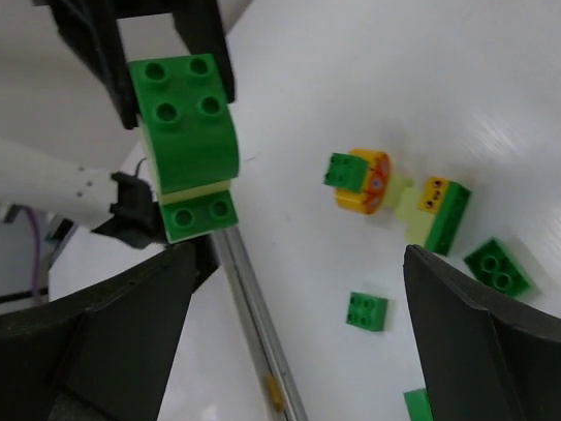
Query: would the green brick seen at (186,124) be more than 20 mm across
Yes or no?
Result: Yes.
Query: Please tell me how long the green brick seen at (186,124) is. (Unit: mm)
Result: 50 mm.
